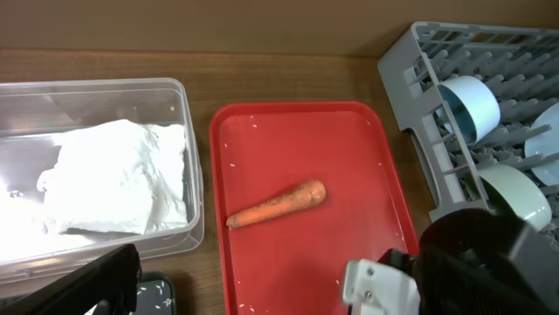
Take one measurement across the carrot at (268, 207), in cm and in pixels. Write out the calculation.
True size ≈ 14.4 cm
Endpoints: (226, 222), (325, 189)
Size in the image = sqrt((325 - 226)^2 + (222 - 189)^2) = 104 px
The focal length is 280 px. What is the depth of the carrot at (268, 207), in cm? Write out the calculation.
Depth = focal length * true size / size in the image = 280 * 14.4 / 104 = 38.8 cm
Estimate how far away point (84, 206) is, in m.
0.31
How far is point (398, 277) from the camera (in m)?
0.25
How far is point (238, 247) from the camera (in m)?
0.39
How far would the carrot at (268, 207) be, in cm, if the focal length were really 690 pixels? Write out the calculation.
Depth = focal length * true size / size in the image = 690 * 14.4 / 104 = 95.5 cm
